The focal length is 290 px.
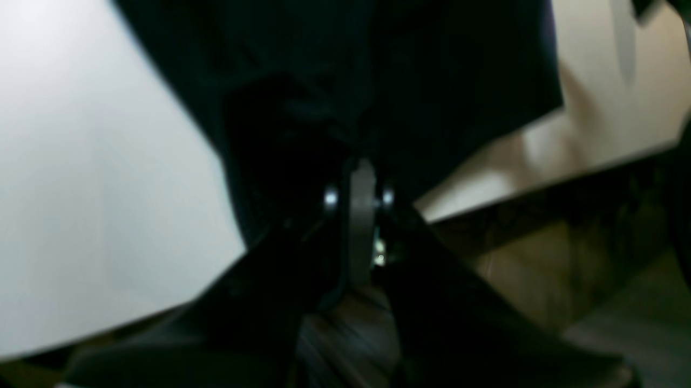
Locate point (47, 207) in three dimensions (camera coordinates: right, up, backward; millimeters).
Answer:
(-129, -5, -122)

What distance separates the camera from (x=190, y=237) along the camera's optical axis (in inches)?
5.72

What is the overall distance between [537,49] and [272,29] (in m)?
0.16

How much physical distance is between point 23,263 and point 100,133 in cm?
6.3

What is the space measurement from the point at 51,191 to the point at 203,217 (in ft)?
0.20

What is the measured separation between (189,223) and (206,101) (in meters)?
0.06

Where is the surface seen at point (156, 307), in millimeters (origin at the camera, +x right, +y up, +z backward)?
(-94, -53, -140)

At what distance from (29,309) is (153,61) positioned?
0.12m

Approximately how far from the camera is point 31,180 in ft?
0.39

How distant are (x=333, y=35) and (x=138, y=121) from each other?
0.331 feet

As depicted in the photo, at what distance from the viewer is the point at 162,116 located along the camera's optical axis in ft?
0.44

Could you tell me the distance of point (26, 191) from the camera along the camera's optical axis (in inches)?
4.68

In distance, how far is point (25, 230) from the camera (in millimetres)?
120

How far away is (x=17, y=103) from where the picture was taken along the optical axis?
0.378 feet

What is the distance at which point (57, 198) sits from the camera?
0.404 ft

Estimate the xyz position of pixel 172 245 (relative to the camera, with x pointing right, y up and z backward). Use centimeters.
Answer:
(-8.7, -2.4, -14.3)

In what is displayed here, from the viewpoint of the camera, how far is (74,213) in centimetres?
12.6

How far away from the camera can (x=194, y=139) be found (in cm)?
14.0
